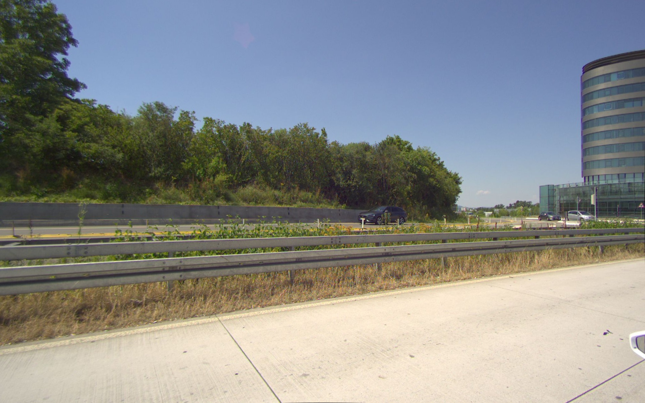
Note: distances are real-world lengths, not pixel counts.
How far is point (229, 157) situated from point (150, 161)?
7.16 meters

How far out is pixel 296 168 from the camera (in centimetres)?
2795

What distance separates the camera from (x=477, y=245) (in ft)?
26.8

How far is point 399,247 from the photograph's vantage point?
22.5ft

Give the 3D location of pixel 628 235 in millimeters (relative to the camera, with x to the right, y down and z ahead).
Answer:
(11427, 1128, 12443)

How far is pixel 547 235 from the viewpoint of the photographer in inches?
451

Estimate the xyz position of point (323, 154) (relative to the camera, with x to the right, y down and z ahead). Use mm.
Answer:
(-155, -4009, 28084)

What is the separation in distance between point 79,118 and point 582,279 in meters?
23.1

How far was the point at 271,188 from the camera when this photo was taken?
2406 centimetres

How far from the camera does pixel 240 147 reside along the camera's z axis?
24887mm

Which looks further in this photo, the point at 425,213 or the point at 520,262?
the point at 425,213

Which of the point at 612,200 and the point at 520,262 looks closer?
the point at 520,262

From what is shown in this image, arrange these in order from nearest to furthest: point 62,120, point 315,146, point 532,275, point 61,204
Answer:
point 532,275 < point 61,204 < point 62,120 < point 315,146

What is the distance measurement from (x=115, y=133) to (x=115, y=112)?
1.99 metres

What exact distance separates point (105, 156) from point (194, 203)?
16.7 ft

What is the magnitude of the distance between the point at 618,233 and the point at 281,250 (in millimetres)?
12587

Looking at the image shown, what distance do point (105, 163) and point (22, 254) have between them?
61.0 feet

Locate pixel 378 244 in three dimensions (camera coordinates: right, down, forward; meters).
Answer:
(1.10, 0.80, 6.84)

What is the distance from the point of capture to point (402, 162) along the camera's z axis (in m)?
38.9

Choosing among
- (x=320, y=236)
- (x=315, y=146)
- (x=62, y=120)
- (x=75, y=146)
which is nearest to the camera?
(x=320, y=236)

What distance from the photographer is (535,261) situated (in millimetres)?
8941

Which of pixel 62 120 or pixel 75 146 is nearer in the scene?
pixel 75 146

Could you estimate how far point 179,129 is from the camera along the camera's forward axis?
74.8ft
